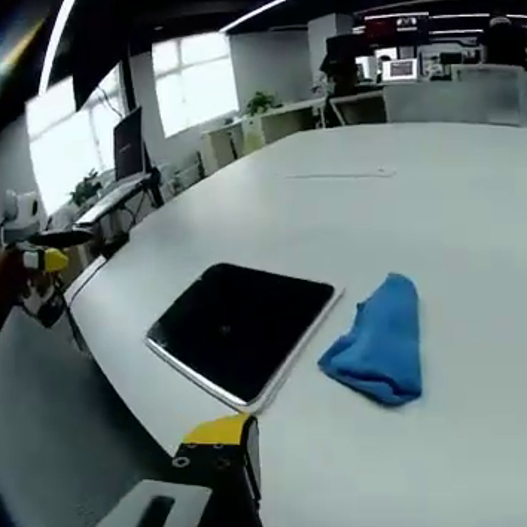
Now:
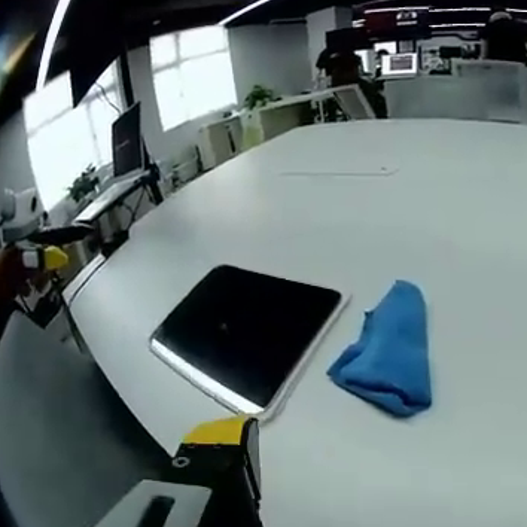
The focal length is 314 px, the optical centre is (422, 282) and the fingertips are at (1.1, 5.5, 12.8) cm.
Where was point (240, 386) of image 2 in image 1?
[233, 379]
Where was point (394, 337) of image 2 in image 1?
[386, 329]
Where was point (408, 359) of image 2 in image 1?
[400, 351]
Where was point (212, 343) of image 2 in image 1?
[206, 338]
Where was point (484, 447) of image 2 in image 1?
[478, 440]
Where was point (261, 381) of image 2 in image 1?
[253, 374]
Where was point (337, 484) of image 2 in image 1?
[325, 475]
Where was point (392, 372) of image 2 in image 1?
[382, 363]
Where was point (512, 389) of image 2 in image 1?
[507, 382]
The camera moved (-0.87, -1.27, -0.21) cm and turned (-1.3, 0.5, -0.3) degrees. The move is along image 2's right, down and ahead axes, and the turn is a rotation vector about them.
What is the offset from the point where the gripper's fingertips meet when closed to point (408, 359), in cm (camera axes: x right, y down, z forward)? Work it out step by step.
Match in image 1: (400, 351)
Lens distortion: small
Without the rotation = (400, 351) rotated by (1.3, -0.5, 0.3) degrees = (397, 343)
Parallax in y = 343 - 359 = -16 px
Pixels from centre = 343 - 282 = 61 px
Depth = (focal length * move down - pixels from centre * move ahead) / parallax = (314 * (-1.27) - 61 * (-0.21)) / (-16) = (-398.78 - (-12.81)) / (-16) = -385.97 / (-16) = 24.1 cm
Right of the camera = (x - centre x) * depth / focal length = (408 - 422) * 24.1 / 314 = -1.1 cm
Down from the camera = (y - centre y) * depth / focal length = (359 - 282) * 24.1 / 314 = 5.9 cm
Offset = (right, down, depth) - fingertips = (-1.1, 5.9, 24.1) - (1.1, 5.5, 12.8) = (-2.2, 0.4, 11.3) cm
Is that point where the fingertips would close? no
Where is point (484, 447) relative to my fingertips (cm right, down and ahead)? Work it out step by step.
Match in image 1: (478, 440)
Lens distortion: too large to triangulate
Depth: about 19.4 cm
Right of the camera: about 4.3 cm
Down from the camera: about 11.5 cm
Offset = (right, down, depth) - fingertips = (4.3, 11.5, 19.4) - (1.1, 5.5, 12.8) = (3.2, 6.0, 6.6) cm
Is that point where the fingertips would close? no
